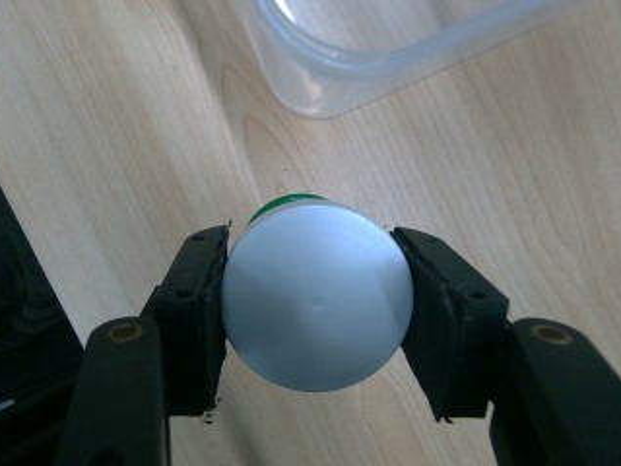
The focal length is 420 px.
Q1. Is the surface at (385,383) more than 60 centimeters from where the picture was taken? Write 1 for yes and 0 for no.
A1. 0

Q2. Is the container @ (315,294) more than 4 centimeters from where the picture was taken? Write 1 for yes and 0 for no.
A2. 1

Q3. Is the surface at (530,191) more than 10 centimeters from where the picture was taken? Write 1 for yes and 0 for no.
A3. 1

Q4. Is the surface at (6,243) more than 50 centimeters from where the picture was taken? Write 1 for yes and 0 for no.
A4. 0

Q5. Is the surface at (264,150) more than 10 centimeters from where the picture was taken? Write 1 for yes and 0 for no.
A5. 1

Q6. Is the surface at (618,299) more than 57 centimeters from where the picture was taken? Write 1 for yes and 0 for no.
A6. 0

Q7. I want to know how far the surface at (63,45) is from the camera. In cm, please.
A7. 20.6 centimeters

